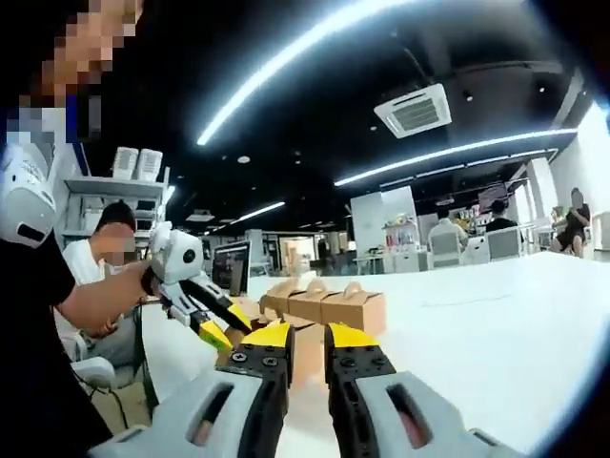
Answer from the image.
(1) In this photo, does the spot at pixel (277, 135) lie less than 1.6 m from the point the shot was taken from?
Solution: no
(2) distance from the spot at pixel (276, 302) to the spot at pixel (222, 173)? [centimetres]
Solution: Around 383.6 cm.
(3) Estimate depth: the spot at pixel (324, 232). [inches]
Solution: About 224.3 in.
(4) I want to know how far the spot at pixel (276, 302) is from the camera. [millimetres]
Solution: About 470 mm from the camera.
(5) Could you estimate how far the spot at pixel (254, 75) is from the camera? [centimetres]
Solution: Looks like 149.7 cm.
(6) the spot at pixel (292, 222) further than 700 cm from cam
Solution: no
